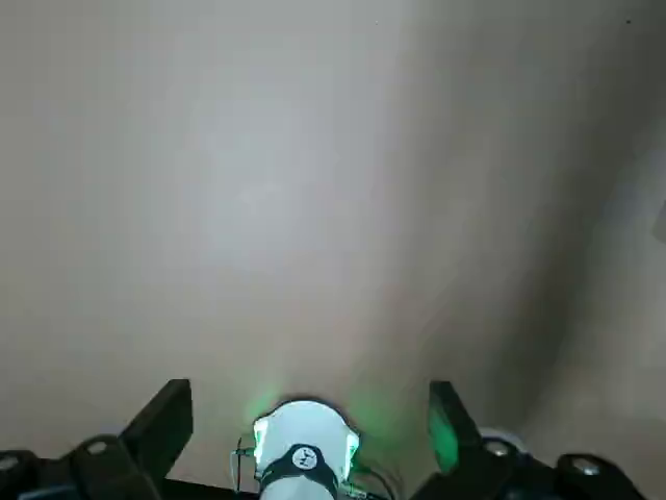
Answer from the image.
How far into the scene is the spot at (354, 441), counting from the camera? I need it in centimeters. The spot at (354, 441) sits about 71.0 centimeters away.
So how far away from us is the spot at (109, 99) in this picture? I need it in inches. 21.0 inches from the camera.
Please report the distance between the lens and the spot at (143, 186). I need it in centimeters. 57.6 centimeters.
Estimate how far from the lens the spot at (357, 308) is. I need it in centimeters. Approximately 63.3 centimeters.
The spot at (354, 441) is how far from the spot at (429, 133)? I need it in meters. It's about 0.527 meters.
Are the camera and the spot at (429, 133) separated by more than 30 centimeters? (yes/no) Yes.
